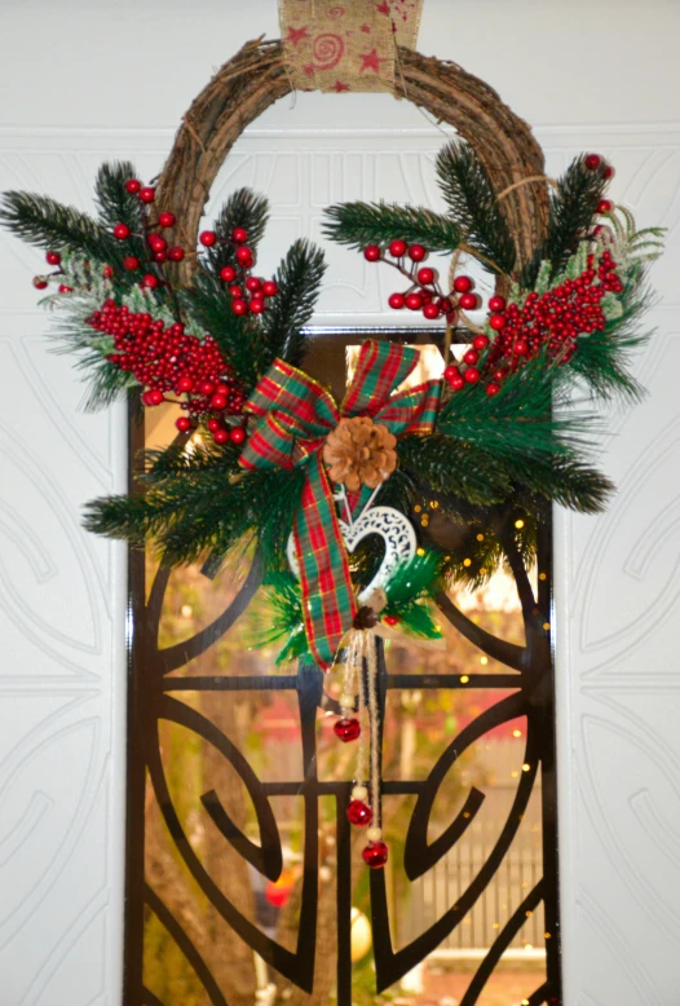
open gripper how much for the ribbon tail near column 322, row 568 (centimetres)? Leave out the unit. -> 3.6
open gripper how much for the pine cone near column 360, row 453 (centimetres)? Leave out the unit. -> 5.6
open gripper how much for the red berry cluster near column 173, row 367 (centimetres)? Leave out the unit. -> 7.3
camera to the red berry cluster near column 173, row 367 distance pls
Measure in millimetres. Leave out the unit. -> 1029
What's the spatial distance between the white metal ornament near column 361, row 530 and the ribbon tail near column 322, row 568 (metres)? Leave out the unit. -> 0.058
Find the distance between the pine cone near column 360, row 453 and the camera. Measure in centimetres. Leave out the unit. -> 100.3
